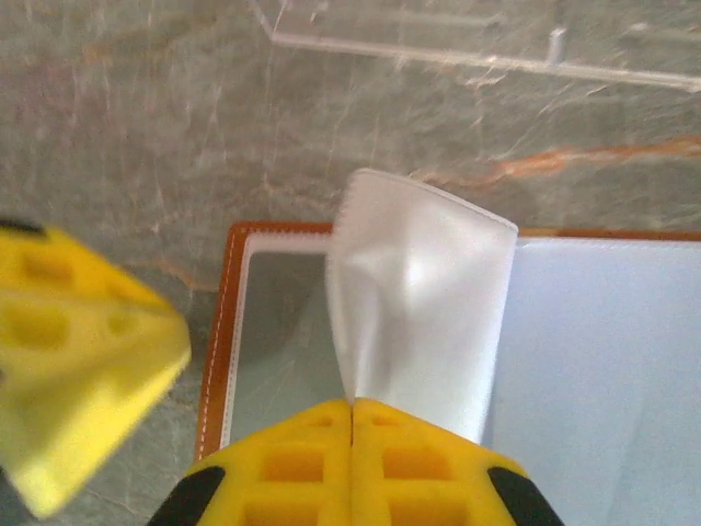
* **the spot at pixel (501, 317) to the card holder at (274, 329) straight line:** 6.9 centimeters
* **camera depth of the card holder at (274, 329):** 13.7 centimeters
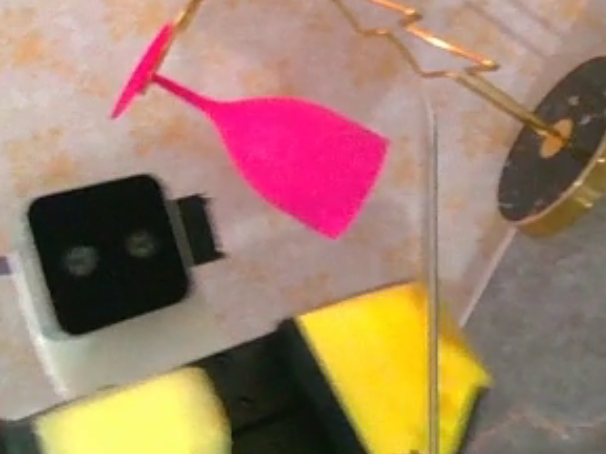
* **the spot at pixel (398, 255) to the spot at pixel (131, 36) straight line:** 28.9 centimeters
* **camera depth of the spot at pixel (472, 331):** 63.6 centimeters
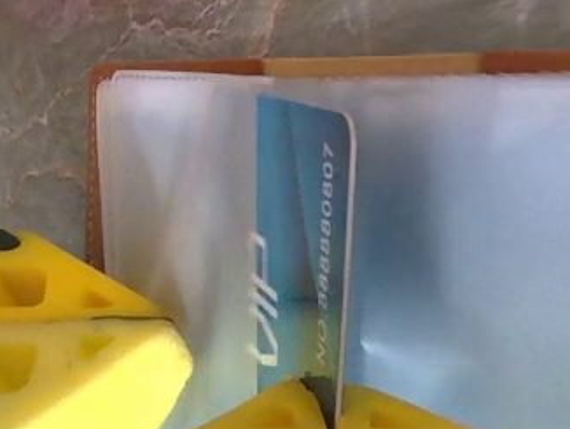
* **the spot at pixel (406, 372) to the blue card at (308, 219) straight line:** 3.1 centimeters
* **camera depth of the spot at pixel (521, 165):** 9.0 centimeters
